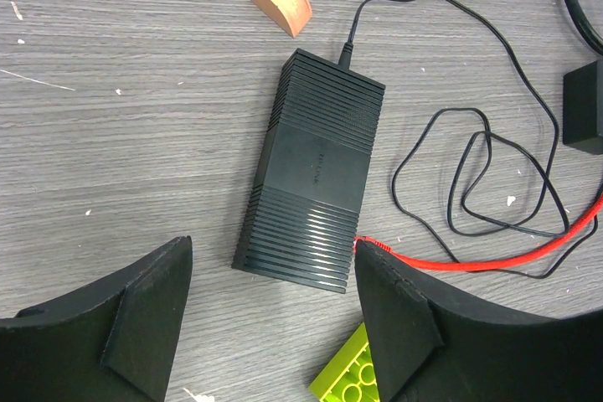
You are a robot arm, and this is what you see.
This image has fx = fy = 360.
**Question:** Straight-line distance, gripper fingertips to the black ribbed box at (295, 247)?
**Answer:** 6.2 centimeters

